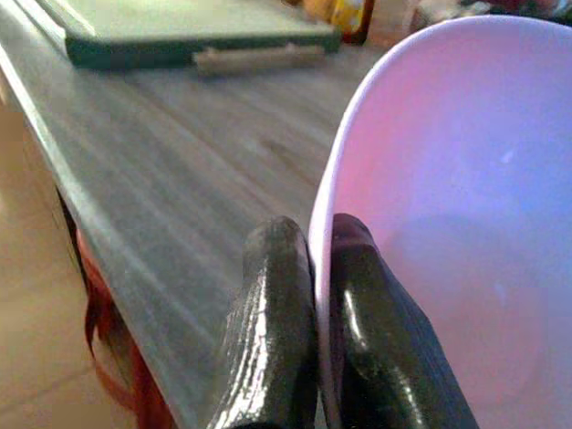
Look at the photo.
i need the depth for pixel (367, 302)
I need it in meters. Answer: approximately 0.062 metres
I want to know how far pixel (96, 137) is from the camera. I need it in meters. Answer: approximately 0.241 metres
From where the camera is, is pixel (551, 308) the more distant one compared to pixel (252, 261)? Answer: yes
